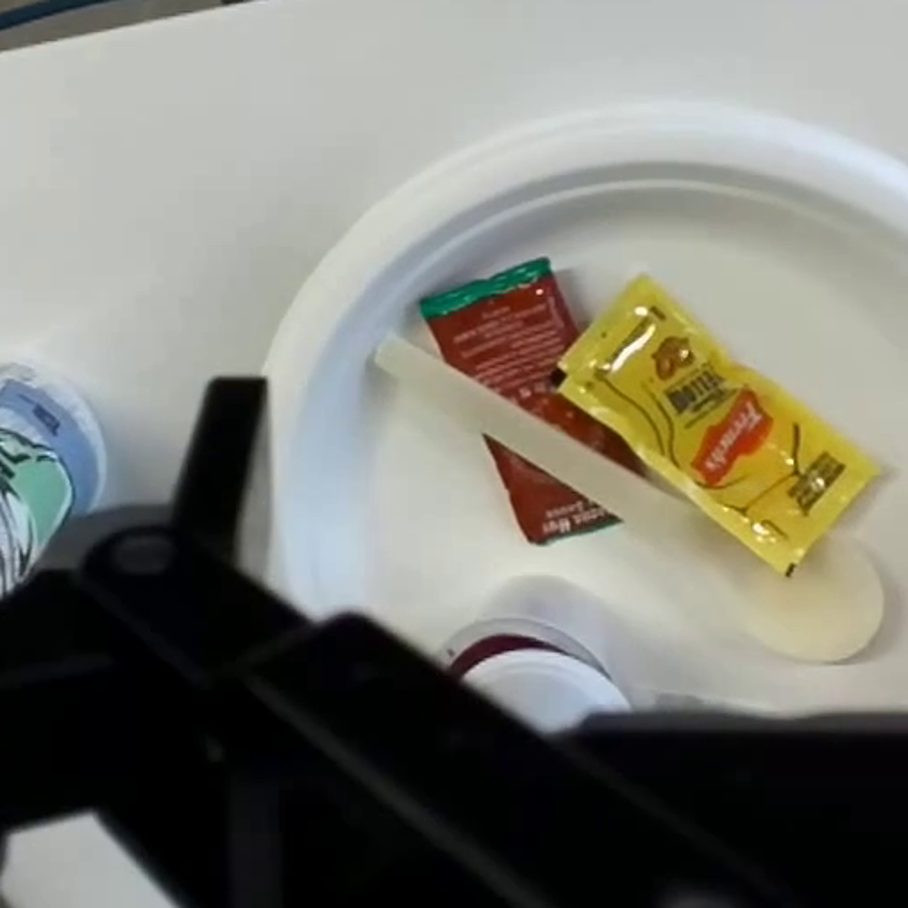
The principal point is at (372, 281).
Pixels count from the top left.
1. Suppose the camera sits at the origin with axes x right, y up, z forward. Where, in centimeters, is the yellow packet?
(8.6, -3.6, 33.5)
